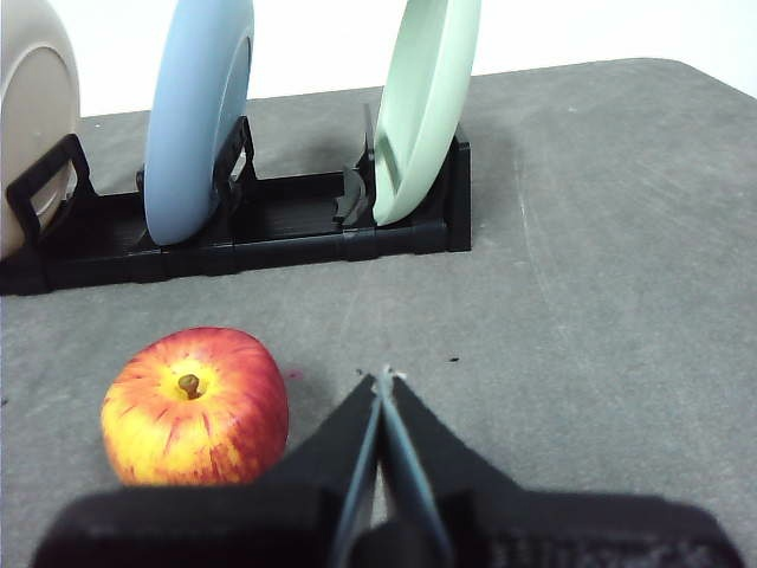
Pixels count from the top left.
Operator: Fill the blank with right or left so the sentence is correct for the camera view: 'The gripper is not to the ___ of the apple.'
[A] right [B] left
Robot: B
Operator: The apple never gets reached by a sideways scan starting at the image centre if the scan goes which way, right or left?
[A] right [B] left
Robot: A
